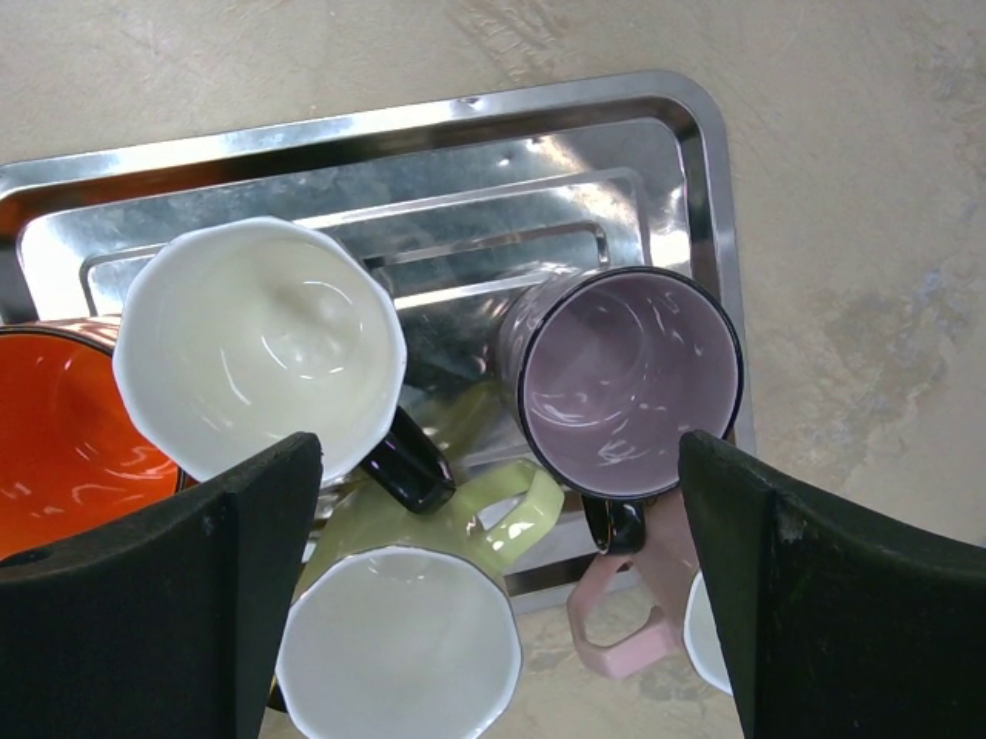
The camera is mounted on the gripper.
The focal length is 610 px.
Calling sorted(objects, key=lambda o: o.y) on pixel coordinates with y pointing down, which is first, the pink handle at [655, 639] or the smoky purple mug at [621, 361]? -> The smoky purple mug
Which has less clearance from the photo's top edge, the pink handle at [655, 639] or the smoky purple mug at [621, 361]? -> The smoky purple mug
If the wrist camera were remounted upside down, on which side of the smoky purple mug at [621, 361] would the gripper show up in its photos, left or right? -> Right
